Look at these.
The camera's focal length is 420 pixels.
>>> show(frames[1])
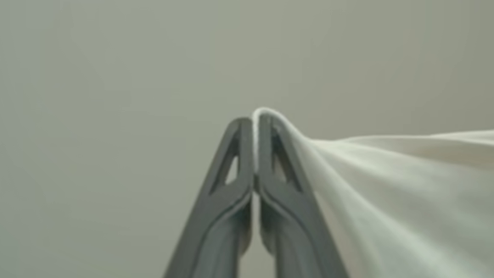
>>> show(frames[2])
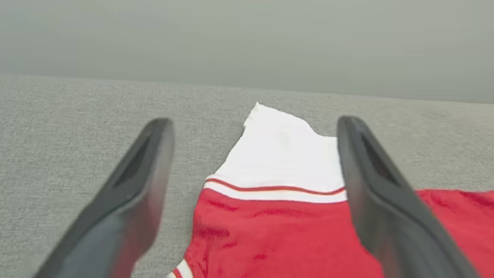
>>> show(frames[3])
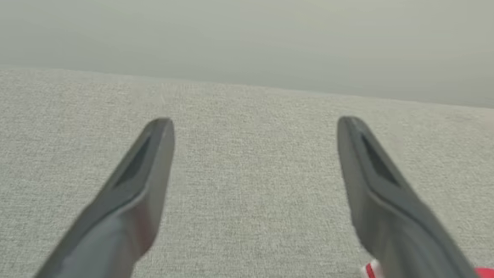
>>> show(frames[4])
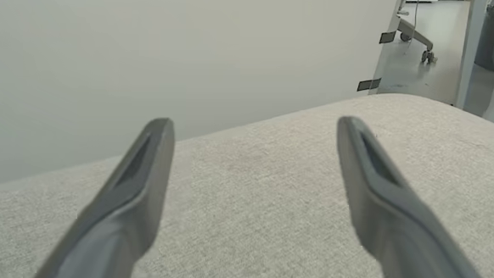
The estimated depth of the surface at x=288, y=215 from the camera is 10.8 inches.
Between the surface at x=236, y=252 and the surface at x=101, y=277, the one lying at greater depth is the surface at x=236, y=252.
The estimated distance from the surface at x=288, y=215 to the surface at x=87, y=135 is 12.9 inches.
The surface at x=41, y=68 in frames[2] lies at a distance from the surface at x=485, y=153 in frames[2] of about 27.0 inches.
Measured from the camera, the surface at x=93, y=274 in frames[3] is 2.7 inches away.
